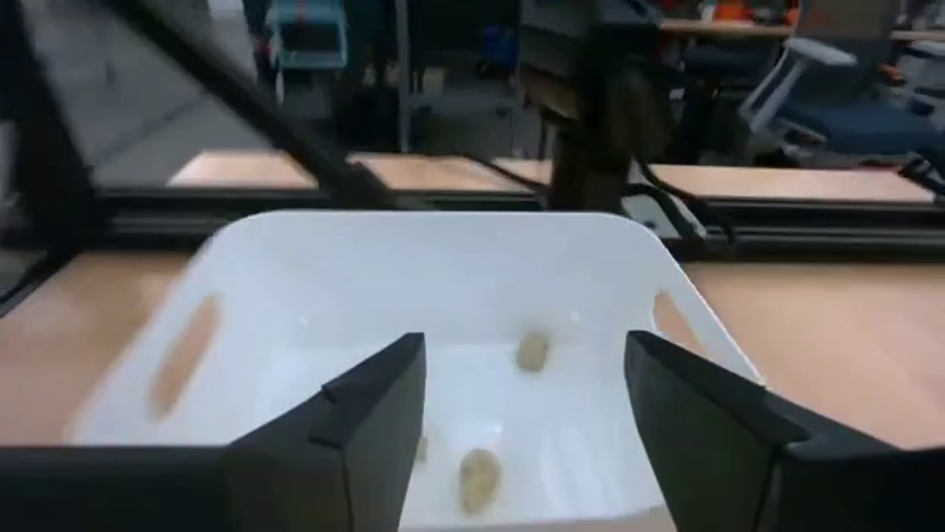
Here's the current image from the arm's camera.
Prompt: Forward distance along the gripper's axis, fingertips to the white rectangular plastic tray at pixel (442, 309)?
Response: About 133 millimetres.

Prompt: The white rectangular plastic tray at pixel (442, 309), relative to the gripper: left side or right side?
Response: Hmm, left.

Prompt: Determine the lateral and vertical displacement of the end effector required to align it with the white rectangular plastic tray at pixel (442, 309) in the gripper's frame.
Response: Move 29 millimetres to the left and 55 millimetres down.

